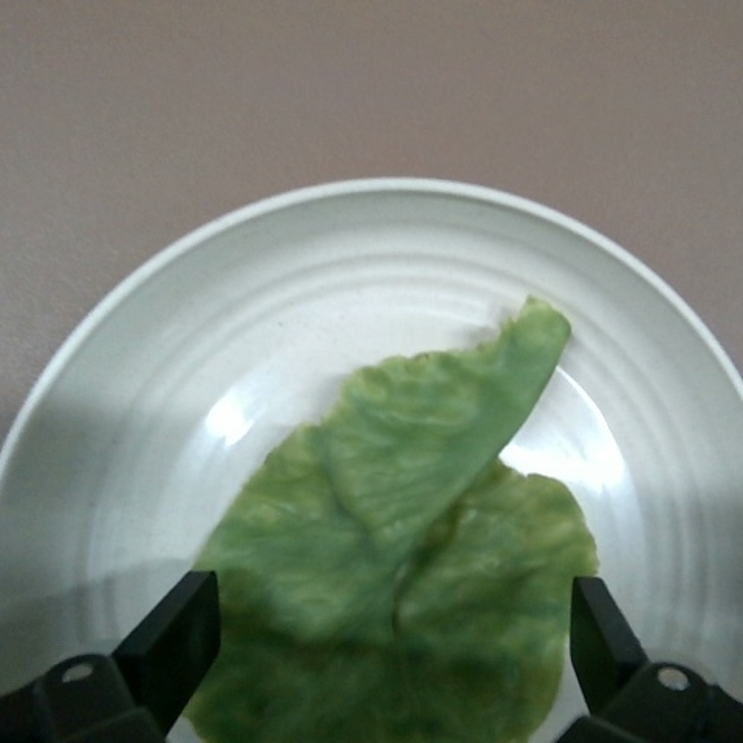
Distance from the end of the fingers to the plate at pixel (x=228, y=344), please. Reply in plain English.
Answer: From the fingertips, the distance to the plate at pixel (x=228, y=344) comes to 3.3 inches.
